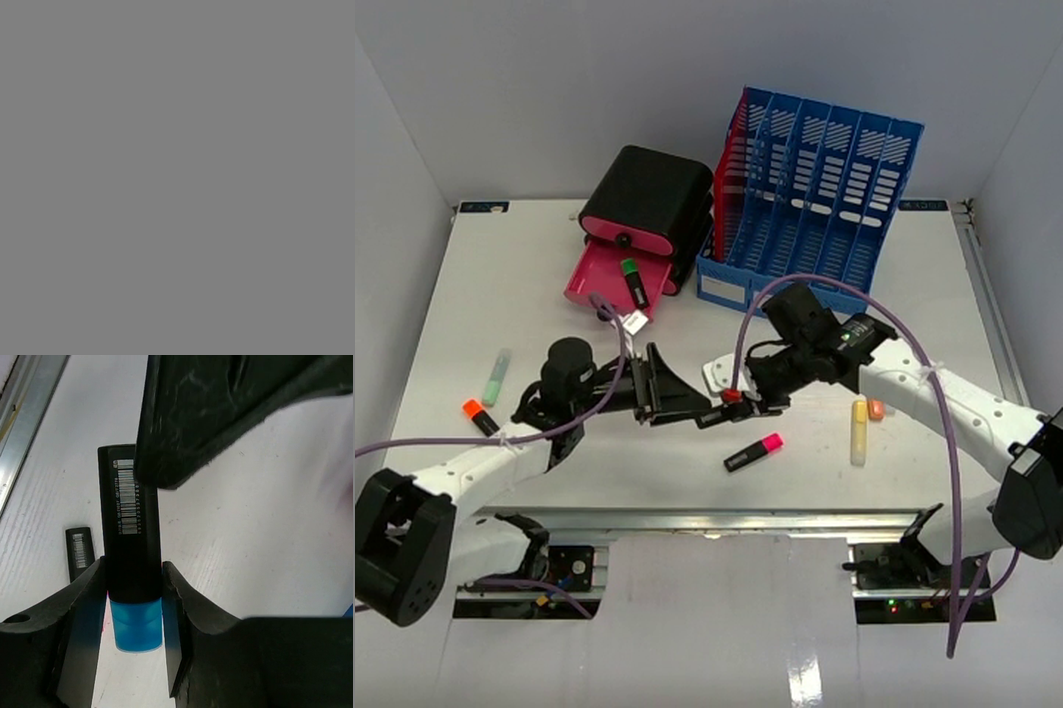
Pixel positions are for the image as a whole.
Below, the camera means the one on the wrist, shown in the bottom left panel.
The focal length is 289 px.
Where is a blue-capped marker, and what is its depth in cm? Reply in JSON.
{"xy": [130, 539], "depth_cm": 13.1}
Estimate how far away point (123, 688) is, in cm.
30.3
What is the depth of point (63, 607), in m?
0.085
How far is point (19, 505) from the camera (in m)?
0.274
